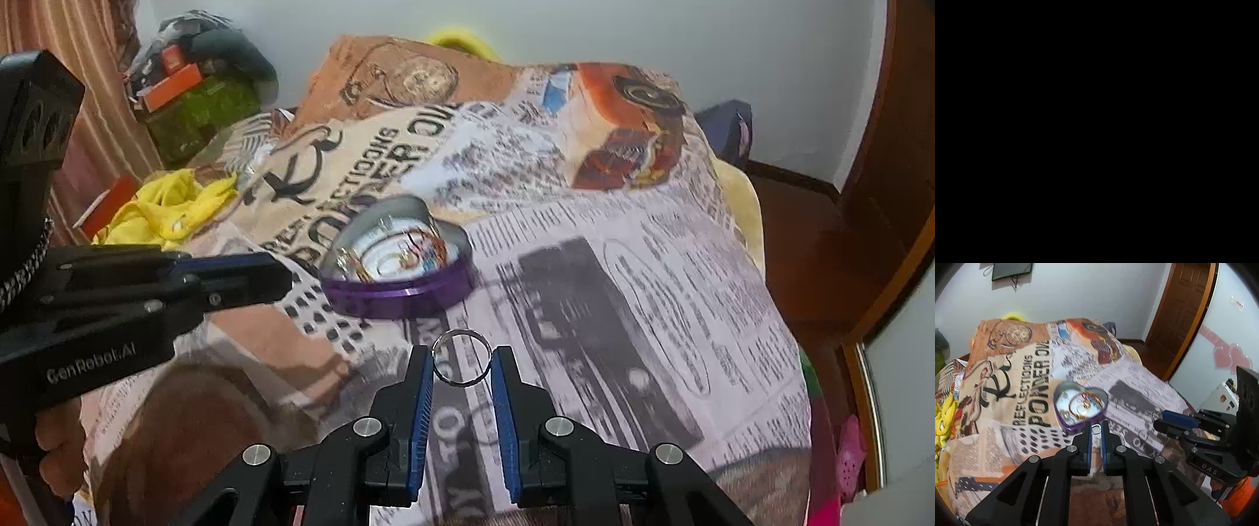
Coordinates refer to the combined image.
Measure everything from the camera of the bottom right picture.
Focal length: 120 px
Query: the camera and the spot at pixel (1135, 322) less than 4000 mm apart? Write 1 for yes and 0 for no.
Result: 1
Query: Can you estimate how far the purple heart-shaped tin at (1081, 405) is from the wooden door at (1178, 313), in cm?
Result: My estimate is 197.9 cm.
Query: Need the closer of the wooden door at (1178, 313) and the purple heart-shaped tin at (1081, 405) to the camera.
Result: I'd say the purple heart-shaped tin.
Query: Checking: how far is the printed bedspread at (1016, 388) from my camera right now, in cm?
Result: Looks like 22.9 cm.
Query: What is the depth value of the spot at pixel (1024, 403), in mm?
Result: I'd say 207 mm.
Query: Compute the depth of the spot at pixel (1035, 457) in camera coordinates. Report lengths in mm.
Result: 66 mm from the camera.
